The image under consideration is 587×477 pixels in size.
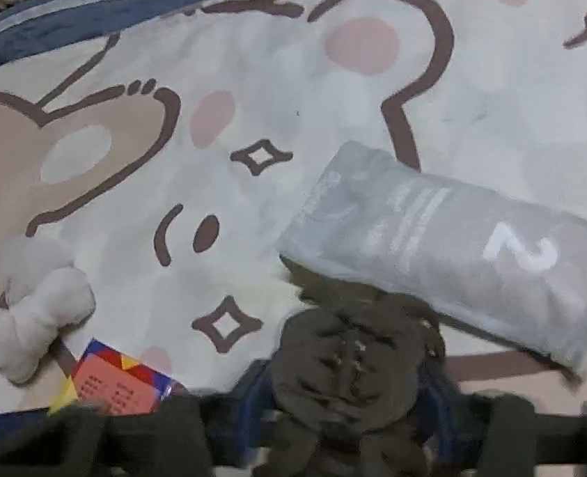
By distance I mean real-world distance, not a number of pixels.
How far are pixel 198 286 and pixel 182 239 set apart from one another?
3.3 cm

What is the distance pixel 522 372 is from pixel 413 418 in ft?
0.285

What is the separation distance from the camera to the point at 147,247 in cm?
28.3

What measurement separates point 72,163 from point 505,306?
29.8 centimetres

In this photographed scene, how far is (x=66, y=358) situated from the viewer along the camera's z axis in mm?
263

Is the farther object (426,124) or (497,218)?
(426,124)

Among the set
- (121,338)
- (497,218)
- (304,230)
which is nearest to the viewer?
(497,218)

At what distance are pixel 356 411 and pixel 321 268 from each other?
0.105m

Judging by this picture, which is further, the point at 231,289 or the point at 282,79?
the point at 282,79

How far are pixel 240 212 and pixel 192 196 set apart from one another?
35 mm

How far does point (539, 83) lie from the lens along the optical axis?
0.828 feet

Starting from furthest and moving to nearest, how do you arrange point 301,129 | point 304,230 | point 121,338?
point 301,129, point 121,338, point 304,230

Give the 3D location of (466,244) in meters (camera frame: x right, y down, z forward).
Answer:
(0.068, 0.002, 0.198)

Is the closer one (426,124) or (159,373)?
(159,373)

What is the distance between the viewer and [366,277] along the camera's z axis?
0.694 ft

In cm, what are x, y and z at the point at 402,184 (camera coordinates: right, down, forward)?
(5.0, -2.5, 23.5)

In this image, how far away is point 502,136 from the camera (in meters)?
0.245

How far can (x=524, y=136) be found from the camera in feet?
0.791

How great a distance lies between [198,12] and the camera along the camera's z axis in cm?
37.0

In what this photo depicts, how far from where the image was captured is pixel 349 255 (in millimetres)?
217

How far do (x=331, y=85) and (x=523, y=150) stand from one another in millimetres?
118

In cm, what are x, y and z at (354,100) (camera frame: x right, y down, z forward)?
(3.3, -7.8, 28.6)

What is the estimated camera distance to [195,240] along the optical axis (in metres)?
0.275
